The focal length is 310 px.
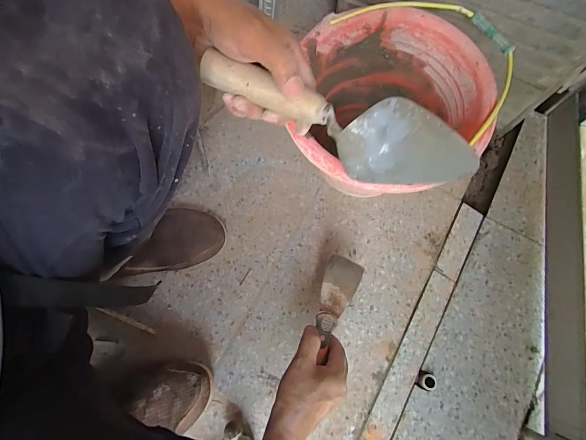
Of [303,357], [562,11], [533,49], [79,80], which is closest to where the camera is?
[79,80]

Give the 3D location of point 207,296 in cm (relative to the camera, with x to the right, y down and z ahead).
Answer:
(-14.6, 13.1, 53.3)

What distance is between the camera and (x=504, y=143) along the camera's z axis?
26.06 inches

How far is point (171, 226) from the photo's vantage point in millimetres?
515

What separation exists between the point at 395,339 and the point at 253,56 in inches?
18.38

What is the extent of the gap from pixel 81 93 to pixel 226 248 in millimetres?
406

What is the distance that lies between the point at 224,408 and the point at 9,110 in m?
0.48

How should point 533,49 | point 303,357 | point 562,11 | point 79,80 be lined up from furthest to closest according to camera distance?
point 533,49, point 562,11, point 303,357, point 79,80

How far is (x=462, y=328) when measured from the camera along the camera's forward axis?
1.760 ft

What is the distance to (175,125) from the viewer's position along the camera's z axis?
0.726 feet

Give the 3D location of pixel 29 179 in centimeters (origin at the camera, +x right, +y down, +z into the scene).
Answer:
(-15.8, -2.4, 18.7)

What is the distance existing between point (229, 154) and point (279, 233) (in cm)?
18.5

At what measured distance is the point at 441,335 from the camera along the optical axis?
532mm

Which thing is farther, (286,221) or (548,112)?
(548,112)

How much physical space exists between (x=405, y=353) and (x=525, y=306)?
235 millimetres

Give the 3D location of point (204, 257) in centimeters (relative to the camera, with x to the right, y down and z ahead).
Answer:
(-14.9, 6.3, 52.0)

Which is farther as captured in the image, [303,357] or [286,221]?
[286,221]

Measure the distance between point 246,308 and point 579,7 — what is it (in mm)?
651

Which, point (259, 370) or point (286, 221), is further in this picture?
point (286, 221)

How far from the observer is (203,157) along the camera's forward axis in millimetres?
593

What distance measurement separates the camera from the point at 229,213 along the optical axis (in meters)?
0.57

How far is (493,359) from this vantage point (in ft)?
1.71

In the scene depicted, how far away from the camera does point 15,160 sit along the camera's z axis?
7.06 inches
